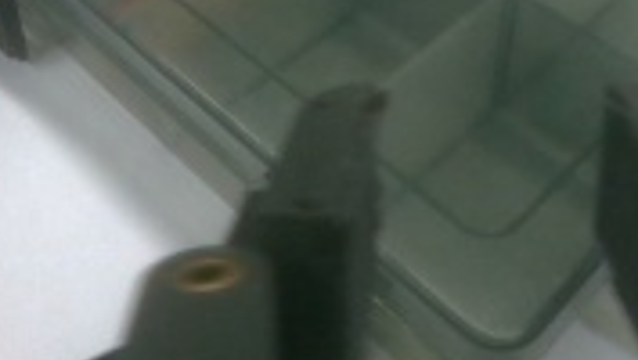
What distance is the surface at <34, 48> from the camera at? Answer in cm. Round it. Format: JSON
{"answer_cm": 22}

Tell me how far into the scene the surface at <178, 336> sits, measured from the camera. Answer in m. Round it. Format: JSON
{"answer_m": 0.06}

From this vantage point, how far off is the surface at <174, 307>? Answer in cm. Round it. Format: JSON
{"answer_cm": 7}

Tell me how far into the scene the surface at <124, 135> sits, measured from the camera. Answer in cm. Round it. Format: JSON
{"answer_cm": 20}

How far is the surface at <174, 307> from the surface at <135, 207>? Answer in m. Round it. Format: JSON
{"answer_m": 0.12}

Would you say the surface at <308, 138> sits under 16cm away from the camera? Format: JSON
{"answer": true}

